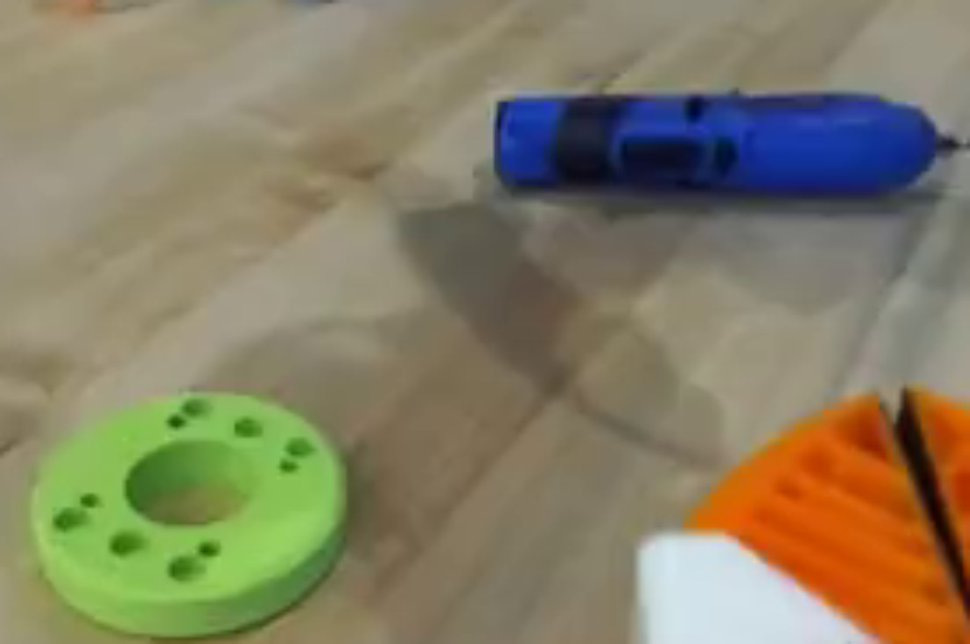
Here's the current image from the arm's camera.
(1) From this vantage point, how far off is the screwdriver (metres)?
Solution: 0.555
(2) the screwdriver, width
(Unit: metres)
Solution: 0.044
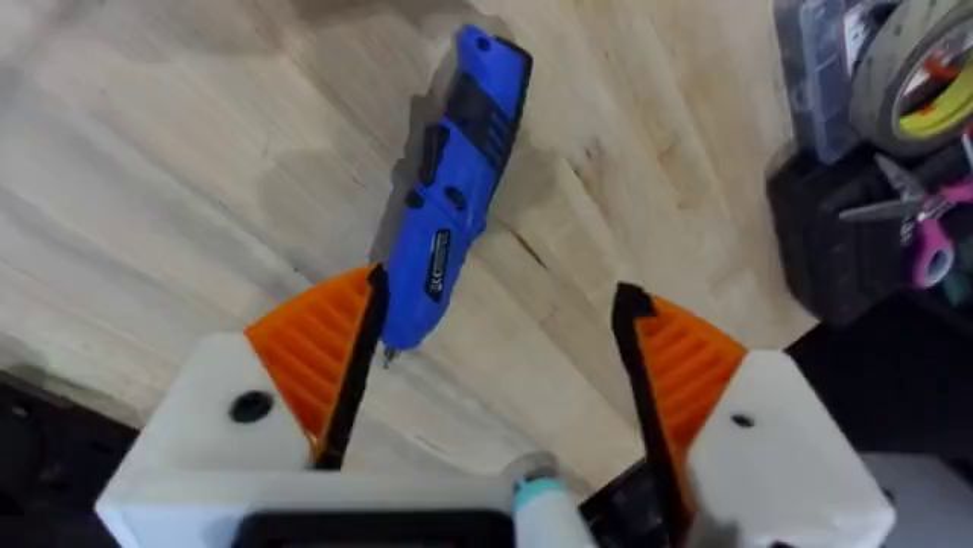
(3) From this vantage point, how far off is the screwdriver (metres)?
Solution: 0.320
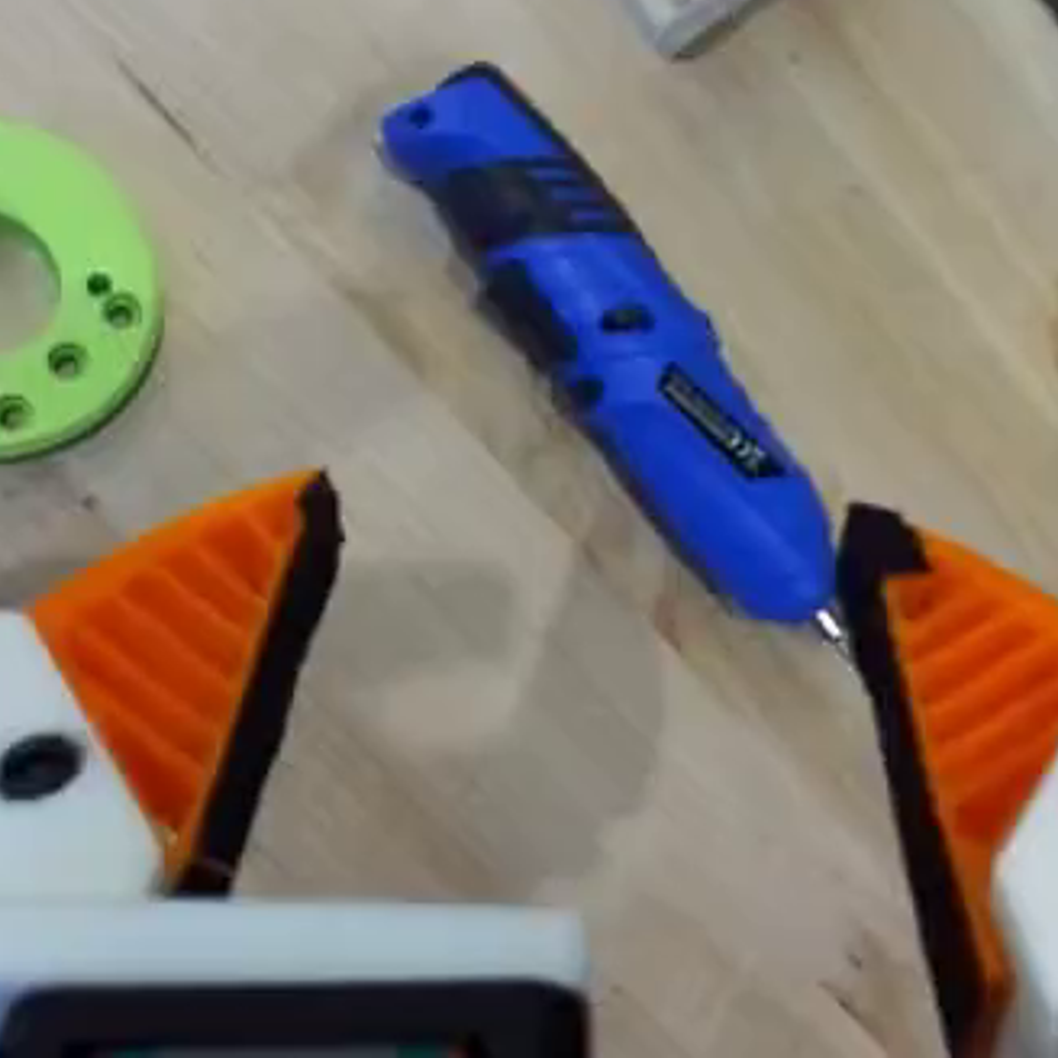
(4) From this vantage point, how far off is the screwdriver (metres)?
Solution: 0.352
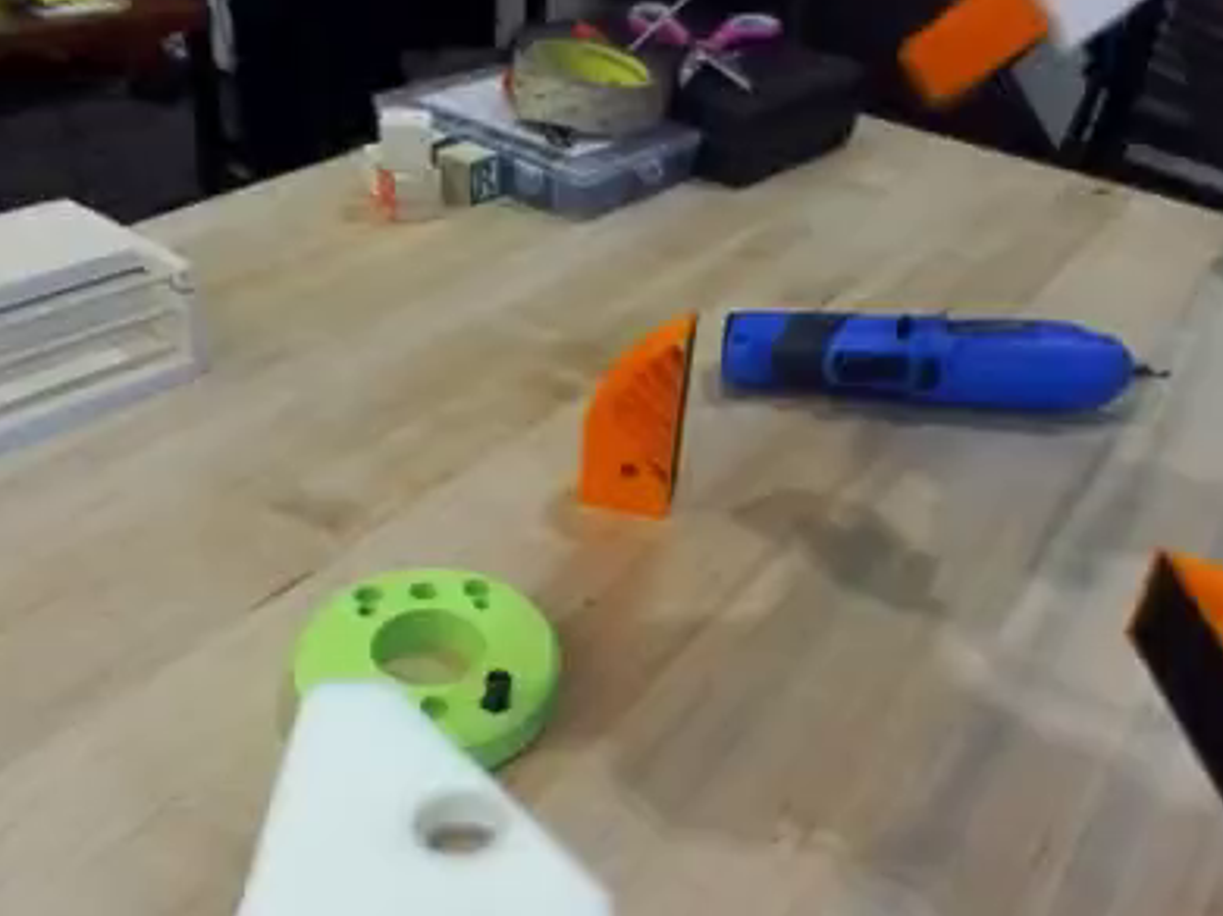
(5) From this vantage point, how far off is the screwdriver (metres)?
Solution: 0.551
